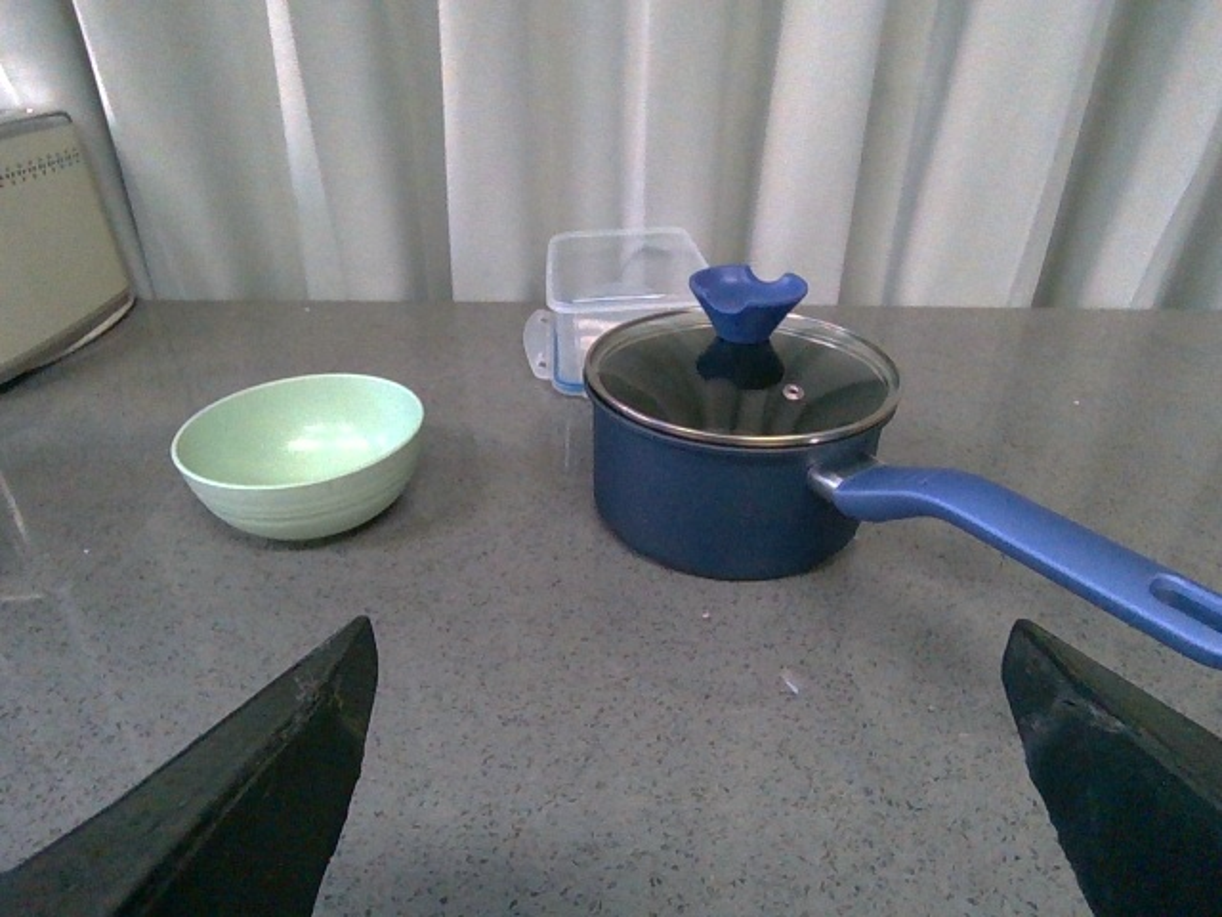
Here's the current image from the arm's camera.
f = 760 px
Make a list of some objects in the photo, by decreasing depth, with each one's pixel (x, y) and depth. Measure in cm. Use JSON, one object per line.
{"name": "clear plastic container", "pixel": [596, 281], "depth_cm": 77.3}
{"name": "beige appliance", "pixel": [63, 277], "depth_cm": 65.5}
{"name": "light green bowl", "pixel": [316, 455], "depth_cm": 48.9}
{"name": "blue saucepan with lid", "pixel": [631, 390], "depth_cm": 39.3}

